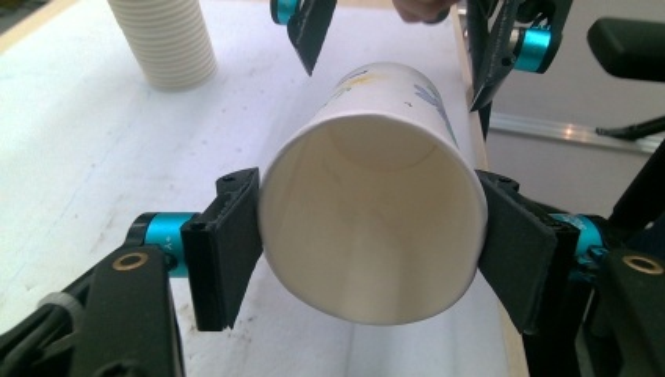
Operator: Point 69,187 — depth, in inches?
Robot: Point 69,187 sits about 10.2 in away.
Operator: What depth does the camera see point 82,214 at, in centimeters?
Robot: 24.4 cm from the camera.
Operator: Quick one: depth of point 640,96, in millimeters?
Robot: The depth is 1258 mm.
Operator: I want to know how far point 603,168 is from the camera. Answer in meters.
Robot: It's about 1.053 m away.
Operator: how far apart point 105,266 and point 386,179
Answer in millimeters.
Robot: Around 116 mm, point to point.
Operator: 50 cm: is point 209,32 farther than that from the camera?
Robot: no
